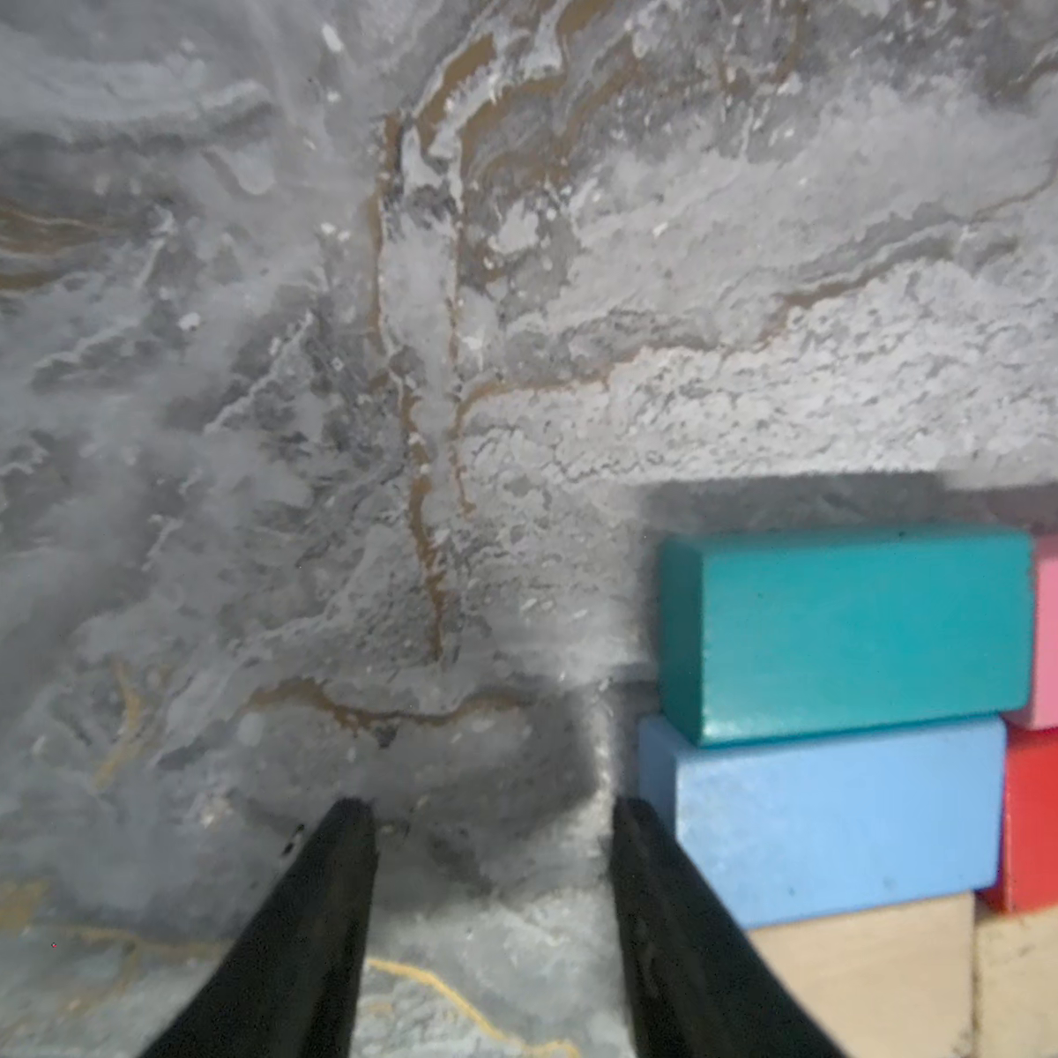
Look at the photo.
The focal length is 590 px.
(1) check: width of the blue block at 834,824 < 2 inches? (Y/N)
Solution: Y
